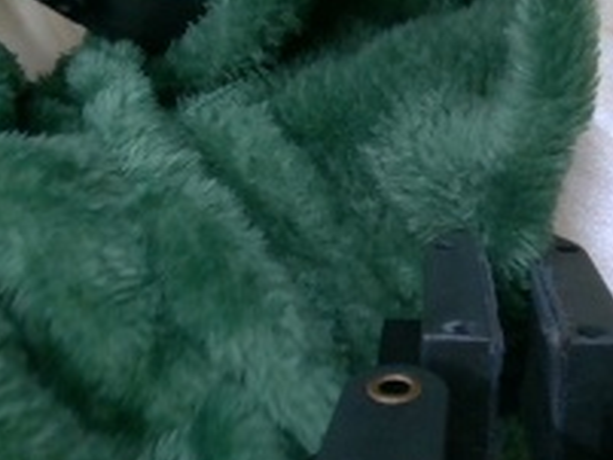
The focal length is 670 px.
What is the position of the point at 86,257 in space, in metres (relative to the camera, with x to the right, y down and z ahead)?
(-0.029, 0.004, 0.098)

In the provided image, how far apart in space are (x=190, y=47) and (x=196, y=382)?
6.1 cm

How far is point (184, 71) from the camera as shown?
125 millimetres

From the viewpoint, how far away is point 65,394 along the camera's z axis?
3.66 inches

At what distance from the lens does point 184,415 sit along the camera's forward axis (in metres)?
0.092

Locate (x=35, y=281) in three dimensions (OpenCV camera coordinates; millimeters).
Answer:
(-35, 7, 96)

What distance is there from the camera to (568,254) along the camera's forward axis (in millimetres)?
87

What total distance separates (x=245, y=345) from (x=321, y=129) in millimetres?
41

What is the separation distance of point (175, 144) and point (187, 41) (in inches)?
0.89

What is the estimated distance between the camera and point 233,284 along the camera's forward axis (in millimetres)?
95

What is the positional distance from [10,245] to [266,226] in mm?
34

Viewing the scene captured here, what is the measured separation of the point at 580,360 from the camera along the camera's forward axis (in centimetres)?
6.7

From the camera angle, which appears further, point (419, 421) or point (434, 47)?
point (434, 47)

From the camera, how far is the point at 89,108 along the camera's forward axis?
0.400 feet

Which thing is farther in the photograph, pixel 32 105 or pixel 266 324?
pixel 32 105

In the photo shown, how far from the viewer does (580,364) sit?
0.221 ft

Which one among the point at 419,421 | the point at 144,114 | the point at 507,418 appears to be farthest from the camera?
the point at 144,114

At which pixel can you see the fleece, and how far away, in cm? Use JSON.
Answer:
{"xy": [166, 220], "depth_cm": 10.2}
